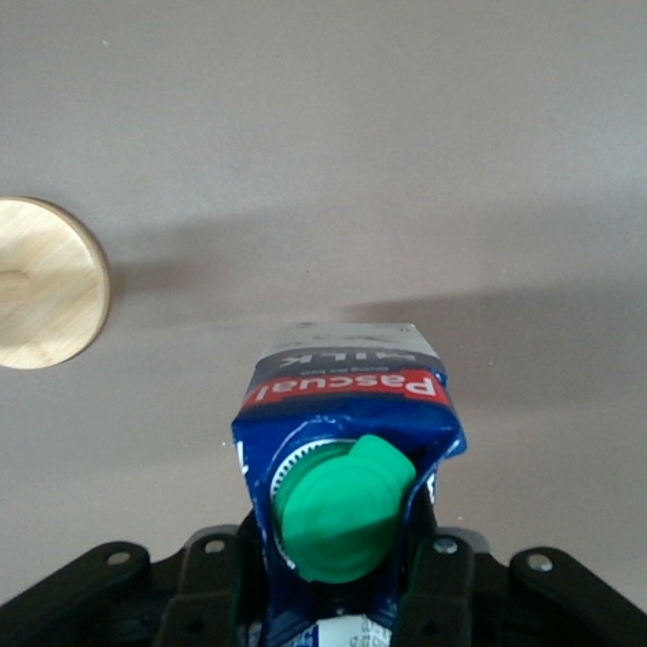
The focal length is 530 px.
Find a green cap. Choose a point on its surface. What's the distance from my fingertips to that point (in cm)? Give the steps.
Where the fingertips would meet: at (347, 524), depth ≈ 16.4 cm
Green cap: at (338, 502), depth ≈ 12.0 cm
Ahead = object depth − fingertip depth = 12.0 − 16.4 = -4.4 cm
Right of the fingertips ≈ 0.1 cm
Down from the fingertips ≈ -2.2 cm
Distance = √(ahead² + right² + down²) = √((-4.4)² + 0.1² + (-2.2)²) = 4.9 cm
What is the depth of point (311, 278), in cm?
38.3
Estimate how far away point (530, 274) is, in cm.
38.4
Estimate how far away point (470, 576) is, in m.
0.11
